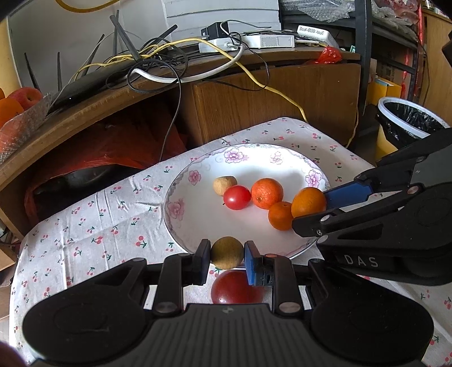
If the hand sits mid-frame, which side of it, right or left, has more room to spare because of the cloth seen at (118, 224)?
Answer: Right.
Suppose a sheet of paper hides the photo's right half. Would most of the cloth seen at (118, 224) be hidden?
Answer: No.
